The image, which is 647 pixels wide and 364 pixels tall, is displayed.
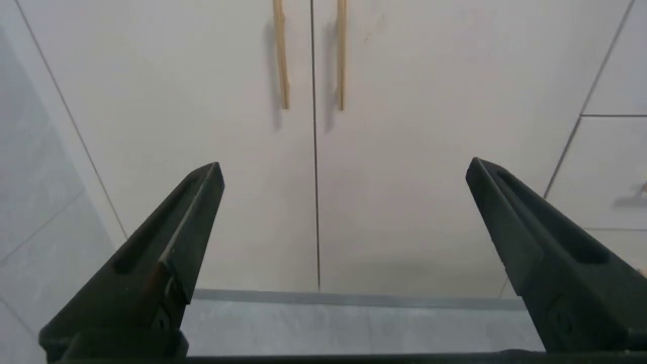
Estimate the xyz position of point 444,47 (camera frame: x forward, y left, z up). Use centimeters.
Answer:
(44.8, -16.9, 19.2)

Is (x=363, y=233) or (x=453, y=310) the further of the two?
(x=453, y=310)

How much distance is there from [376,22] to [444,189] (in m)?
0.30

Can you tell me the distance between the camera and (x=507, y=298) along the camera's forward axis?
2.408 ft

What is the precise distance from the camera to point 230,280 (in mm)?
743

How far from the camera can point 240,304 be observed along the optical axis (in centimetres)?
84.8

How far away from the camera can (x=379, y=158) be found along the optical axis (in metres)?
0.55

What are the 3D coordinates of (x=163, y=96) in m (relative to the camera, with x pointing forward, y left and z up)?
(0.506, 0.243, 0.140)

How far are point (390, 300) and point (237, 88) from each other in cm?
62.2

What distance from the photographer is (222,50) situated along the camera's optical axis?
463 mm

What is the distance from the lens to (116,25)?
0.45 meters

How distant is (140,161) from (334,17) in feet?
1.32

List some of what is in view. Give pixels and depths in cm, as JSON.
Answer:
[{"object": "double doors", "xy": [425, 152], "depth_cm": 53.9}]

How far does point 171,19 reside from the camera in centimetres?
44.4

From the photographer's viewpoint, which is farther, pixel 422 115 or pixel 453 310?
pixel 453 310

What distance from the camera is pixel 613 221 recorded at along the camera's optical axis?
602 mm

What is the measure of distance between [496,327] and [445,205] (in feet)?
1.38

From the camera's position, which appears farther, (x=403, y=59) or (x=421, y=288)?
(x=421, y=288)
